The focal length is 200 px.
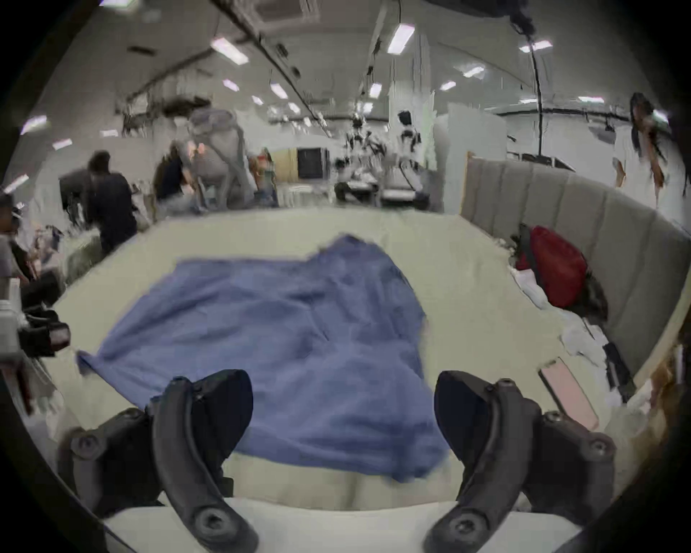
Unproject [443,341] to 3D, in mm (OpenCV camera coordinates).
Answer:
(161, 105, 299)

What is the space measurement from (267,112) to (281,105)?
53.5 cm

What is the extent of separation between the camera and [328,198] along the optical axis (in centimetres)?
384.5

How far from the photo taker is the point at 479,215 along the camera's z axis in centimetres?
82.9

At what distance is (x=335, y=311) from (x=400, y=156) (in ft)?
8.946

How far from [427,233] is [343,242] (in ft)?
1.263

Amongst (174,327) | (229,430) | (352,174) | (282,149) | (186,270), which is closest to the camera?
(229,430)

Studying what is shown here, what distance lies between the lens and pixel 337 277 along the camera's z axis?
0.442 m

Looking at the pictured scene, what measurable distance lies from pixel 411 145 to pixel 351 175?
1398mm

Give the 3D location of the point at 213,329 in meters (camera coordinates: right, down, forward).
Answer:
(-0.235, 0.093, 0.310)

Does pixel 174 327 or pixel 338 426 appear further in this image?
pixel 174 327

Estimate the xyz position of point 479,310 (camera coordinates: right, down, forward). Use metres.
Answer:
(0.272, 0.069, 0.355)

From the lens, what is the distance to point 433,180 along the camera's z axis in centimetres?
300.1

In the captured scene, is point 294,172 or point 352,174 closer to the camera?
point 352,174

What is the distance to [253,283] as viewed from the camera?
0.440 meters

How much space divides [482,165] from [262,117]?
7.721m

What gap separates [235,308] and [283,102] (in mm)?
8006

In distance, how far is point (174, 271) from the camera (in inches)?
19.15

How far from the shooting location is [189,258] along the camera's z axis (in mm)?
565

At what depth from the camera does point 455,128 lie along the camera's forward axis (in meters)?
2.093

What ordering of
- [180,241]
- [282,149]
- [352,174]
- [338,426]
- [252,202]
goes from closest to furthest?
[338,426] < [180,241] < [252,202] < [352,174] < [282,149]

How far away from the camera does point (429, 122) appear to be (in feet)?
8.727
